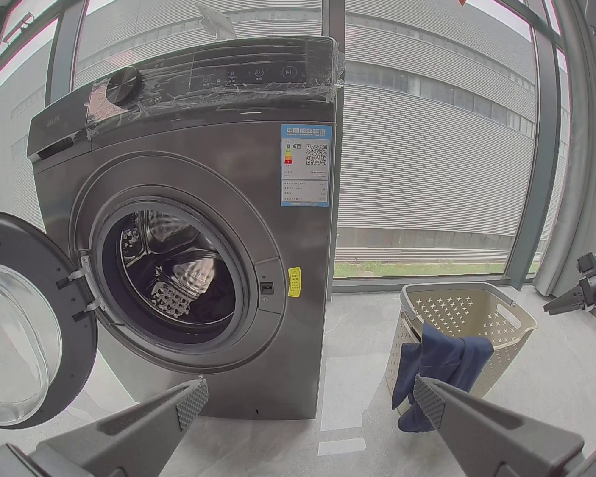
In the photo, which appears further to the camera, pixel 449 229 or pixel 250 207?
pixel 449 229

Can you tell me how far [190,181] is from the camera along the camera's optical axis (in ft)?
0.98

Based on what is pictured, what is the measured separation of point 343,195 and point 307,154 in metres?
0.83

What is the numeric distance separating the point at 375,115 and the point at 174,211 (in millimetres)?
1005

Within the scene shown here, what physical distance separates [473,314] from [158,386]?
1.02 m

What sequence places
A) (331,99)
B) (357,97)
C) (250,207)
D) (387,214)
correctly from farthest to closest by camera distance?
1. (387,214)
2. (357,97)
3. (250,207)
4. (331,99)

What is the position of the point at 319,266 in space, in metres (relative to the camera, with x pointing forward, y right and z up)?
(0.338, 0.034, -0.043)

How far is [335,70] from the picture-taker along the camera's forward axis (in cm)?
24.9

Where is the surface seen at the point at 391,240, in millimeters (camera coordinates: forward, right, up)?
(1174, 518, -3)

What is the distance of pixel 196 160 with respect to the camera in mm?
286

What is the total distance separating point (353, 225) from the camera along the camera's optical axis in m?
1.14

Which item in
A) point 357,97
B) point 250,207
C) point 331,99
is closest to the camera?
point 331,99

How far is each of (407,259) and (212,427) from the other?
1251mm

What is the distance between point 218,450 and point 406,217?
4.222 feet

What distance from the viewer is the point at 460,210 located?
112.9cm

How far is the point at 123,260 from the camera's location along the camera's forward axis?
1.374 feet

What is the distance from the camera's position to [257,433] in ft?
1.52

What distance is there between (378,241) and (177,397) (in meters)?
1.21

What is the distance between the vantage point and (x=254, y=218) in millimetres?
315

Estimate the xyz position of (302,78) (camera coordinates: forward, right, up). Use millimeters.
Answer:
(246, 4, 200)

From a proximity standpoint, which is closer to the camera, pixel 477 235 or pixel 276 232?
pixel 276 232

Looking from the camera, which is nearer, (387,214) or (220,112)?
(220,112)

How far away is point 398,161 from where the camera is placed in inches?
40.62
